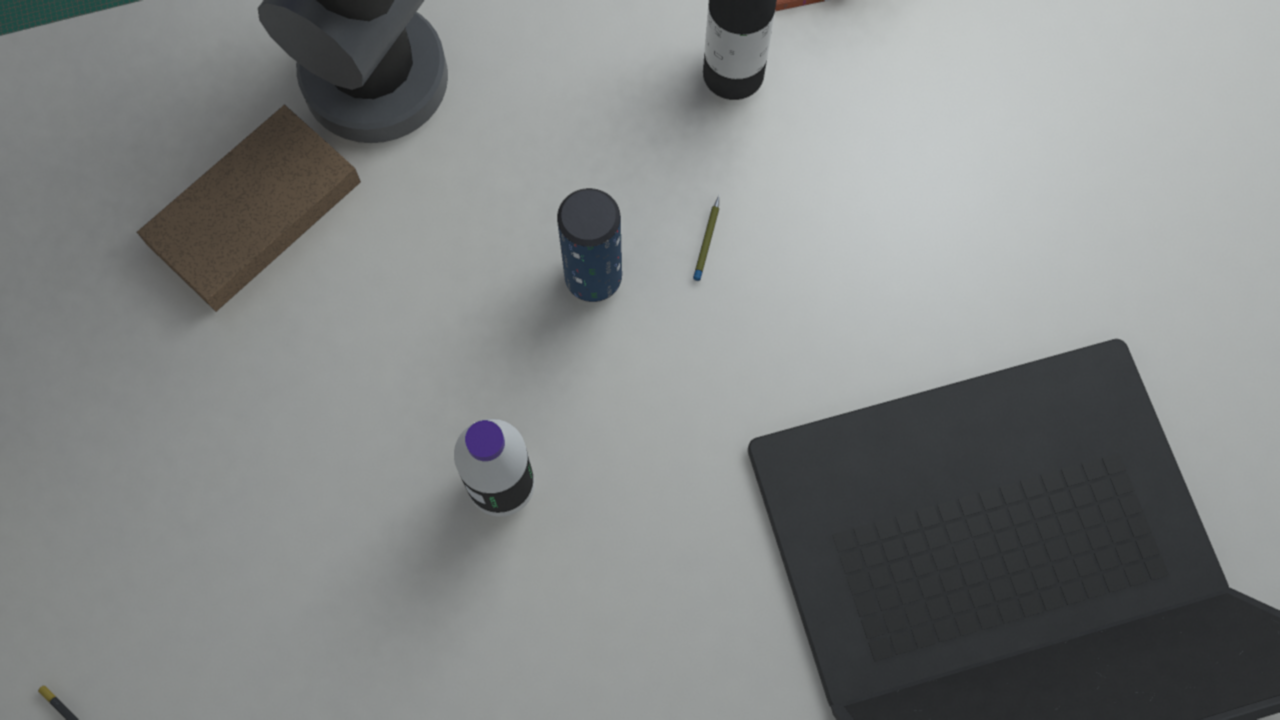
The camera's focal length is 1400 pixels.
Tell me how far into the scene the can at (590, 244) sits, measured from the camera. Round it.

In camera coordinates, the can at (590, 244) has a depth of 1.2 meters.

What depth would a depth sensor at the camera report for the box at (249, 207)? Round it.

Along the camera's viewing axis, the box at (249, 207) is 1.3 meters out.

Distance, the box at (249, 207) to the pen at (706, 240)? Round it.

The 3D distance between the box at (249, 207) and the pen at (706, 240) comes to 0.4 meters.

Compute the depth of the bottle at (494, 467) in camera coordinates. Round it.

The bottle at (494, 467) has a depth from the camera of 1.1 meters.

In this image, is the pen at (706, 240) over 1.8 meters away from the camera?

No

